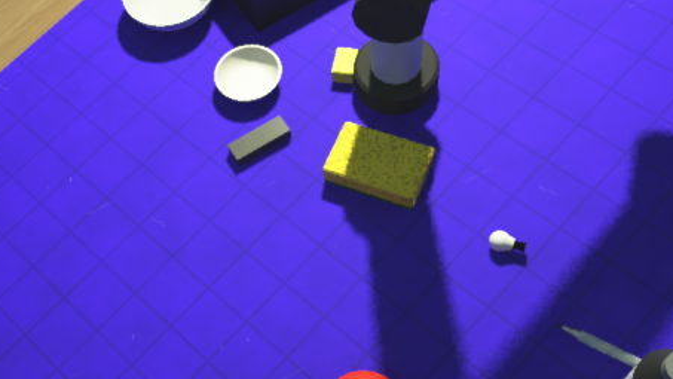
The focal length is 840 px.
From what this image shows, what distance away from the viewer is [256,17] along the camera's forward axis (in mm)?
1025

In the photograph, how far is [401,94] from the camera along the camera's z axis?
95.0 cm

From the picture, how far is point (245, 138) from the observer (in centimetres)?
95.8

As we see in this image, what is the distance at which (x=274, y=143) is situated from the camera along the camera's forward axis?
3.159 ft

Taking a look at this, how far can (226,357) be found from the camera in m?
0.85

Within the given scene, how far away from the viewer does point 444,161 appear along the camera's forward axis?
3.107 feet

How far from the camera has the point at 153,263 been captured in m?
0.91
